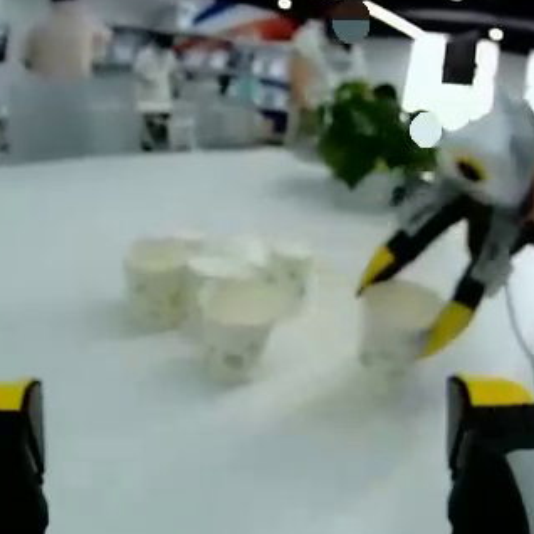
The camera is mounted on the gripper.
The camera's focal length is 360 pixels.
(1) Which side is the plant on compared to the white paper cup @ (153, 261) in the image, right or left?
Solution: Right
(2) If the robot picked up the plant and set it down at the white paper cup, would the object move farther from the camera or closer to the camera?
Solution: Closer
(3) To reach the plant, which vertical direction in the picture must the white paper cup travel?
Solution: Up
